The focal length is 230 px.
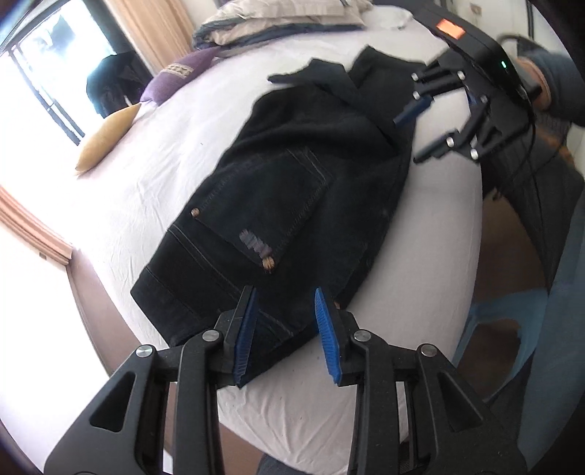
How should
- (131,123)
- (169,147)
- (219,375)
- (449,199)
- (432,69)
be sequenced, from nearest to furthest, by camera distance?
(219,375)
(432,69)
(449,199)
(169,147)
(131,123)

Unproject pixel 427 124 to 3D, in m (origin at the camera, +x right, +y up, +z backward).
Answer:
(0.242, 0.199, -0.299)

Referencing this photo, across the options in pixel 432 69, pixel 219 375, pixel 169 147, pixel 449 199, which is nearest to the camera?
pixel 219 375

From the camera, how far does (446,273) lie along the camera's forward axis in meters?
0.19

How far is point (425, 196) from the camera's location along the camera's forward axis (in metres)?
0.24

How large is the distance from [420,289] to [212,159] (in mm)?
403

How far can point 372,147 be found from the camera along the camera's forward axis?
274 millimetres

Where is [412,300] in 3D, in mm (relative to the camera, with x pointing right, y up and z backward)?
(124, -61, -193)

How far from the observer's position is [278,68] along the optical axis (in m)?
0.60

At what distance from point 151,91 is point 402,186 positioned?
4.337 ft

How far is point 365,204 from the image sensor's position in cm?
24.0

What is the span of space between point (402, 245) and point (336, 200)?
90mm

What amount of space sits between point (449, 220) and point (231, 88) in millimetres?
716

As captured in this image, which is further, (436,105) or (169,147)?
(169,147)

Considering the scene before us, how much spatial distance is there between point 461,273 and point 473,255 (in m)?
0.03

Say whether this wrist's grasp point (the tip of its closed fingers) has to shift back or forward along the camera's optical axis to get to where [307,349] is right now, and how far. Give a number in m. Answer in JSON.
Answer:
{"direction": "forward", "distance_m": 0.066}

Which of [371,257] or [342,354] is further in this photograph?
[371,257]

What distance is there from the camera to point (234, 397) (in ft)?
0.61

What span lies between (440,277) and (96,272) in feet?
1.95

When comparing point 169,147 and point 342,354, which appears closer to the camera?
point 342,354

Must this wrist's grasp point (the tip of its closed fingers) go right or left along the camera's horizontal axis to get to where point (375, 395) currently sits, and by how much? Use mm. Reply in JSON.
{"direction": "right", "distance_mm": 24}

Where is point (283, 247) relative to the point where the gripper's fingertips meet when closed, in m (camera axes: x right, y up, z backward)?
(-0.004, 0.026, -0.107)

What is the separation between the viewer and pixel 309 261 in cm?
23.1

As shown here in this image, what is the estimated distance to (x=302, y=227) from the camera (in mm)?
246

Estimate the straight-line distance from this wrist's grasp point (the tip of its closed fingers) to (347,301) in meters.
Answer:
0.10

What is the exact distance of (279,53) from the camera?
2.349ft

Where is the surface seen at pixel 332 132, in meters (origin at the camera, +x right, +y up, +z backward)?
(0.064, 0.149, -0.287)
